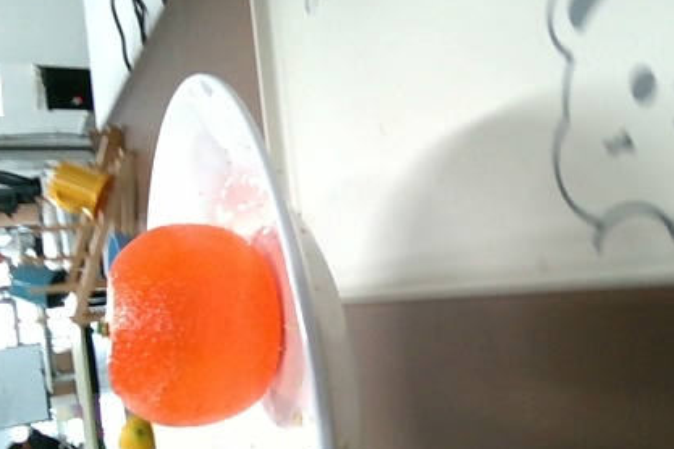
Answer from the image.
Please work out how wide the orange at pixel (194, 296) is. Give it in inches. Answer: 2.1 inches.
